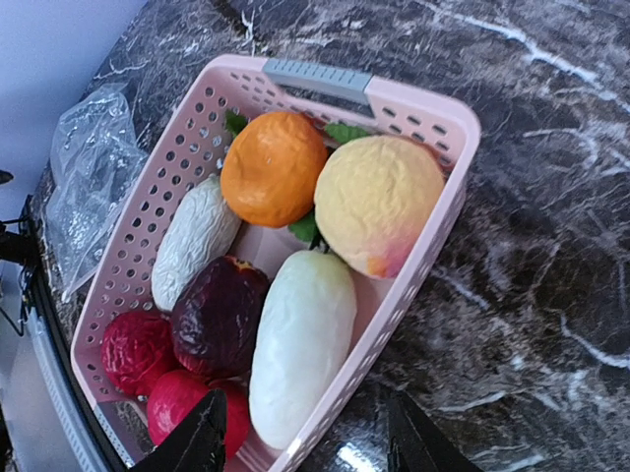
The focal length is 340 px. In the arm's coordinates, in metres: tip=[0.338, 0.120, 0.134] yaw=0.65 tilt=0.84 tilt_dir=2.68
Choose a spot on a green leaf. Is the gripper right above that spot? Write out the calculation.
Green leaf: pixel (342, 133)
Going straight down, the gripper lands at: (359, 383)
Offset right in the image ≈ -0.010 m
Offset up in the image ≈ 0.138 m
Image right, in the arm's axes = (cos(yaw), sin(yaw)) = (cos(0.65), sin(0.65)) = (0.796, 0.605)
Image up, in the arm's axes = (-sin(yaw), cos(yaw)) = (-0.605, 0.796)
Move = offset right · image right + offset up · image up = -0.010 · (0.796, 0.605) + 0.138 · (-0.605, 0.796) = (-0.091, 0.104) m
Goal = tip + move = (0.338, 0.120) + (-0.091, 0.104) = (0.247, 0.224) m
Distance to move = √((-0.091)² + 0.104²) = 0.138 m
Lined up (within 0.02 m)? 0.138 ≥ 0.02, so no
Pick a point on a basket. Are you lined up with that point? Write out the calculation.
Basket: pixel (252, 86)
Going straight down, the gripper lands at: (359, 383)
Offset right in the image ≈ -0.075 m
Offset up in the image ≈ 0.197 m
Image right, in the arm's axes = (cos(yaw), sin(yaw)) = (cos(0.65), sin(0.65)) = (0.796, 0.605)
Image up, in the arm's axes = (-sin(yaw), cos(yaw)) = (-0.605, 0.796)
Move = offset right · image right + offset up · image up = -0.075 · (0.796, 0.605) + 0.197 · (-0.605, 0.796) = (-0.179, 0.111) m
Goal = tip + move = (0.338, 0.120) + (-0.179, 0.111) = (0.159, 0.231) m
Distance to move = √((-0.179)² + 0.111²) = 0.211 m
Lined up (within 0.02 m)? 0.211 ≥ 0.02, so no
